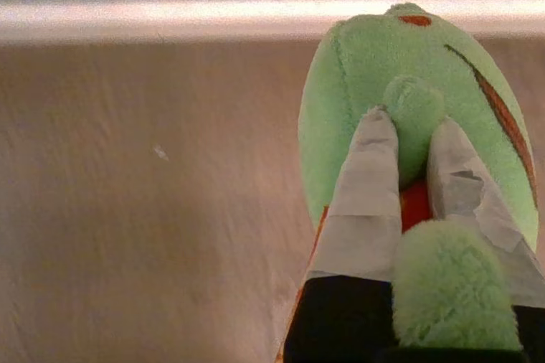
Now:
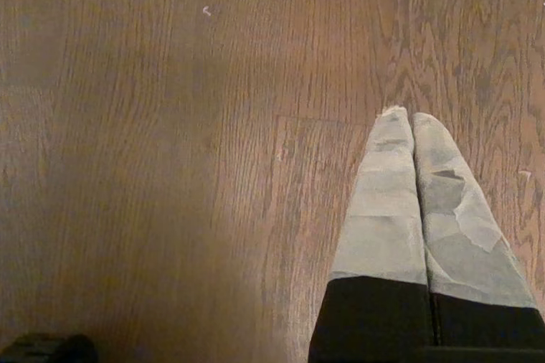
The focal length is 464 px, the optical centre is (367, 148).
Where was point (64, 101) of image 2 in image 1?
[25, 271]
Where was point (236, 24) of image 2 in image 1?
[198, 162]
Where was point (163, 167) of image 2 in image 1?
[149, 325]
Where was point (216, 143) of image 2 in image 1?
[203, 293]
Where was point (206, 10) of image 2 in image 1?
[159, 150]
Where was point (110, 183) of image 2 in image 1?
[96, 348]
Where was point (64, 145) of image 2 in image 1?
[37, 317]
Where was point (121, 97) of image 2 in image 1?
[86, 259]
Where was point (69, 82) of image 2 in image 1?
[24, 250]
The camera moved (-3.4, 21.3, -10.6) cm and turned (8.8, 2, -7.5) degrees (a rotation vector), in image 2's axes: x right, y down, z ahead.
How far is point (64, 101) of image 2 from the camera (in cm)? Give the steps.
Match in image 1: (25, 271)
Lens distortion: too large to triangulate
Depth: about 56.5 cm
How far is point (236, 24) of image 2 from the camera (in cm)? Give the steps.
Match in image 1: (198, 162)
Lens distortion: small
Without the rotation = (198, 162) rotated by (-8.8, -2, 7.5) degrees = (172, 211)
Disparity in y = 211 - 24 = 187 px
Pixels from centre = 211 - 148 = 63 px
Depth = (focal length * move down - pixels from centre * move ahead) / disparity = (464 * 21.3 - 63 * (-10.6)) / 187 = (9883.2 - (-667.8)) / 187 = 10551 / 187 = 56.4 cm
